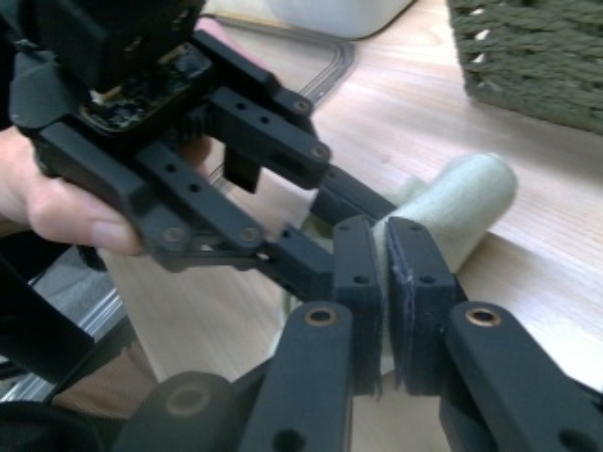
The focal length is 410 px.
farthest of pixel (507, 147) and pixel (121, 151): pixel (507, 147)
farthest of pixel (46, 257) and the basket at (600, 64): pixel (46, 257)
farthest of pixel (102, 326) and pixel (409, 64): pixel (102, 326)
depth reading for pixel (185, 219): 5 inches
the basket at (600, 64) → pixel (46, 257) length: 69 inches
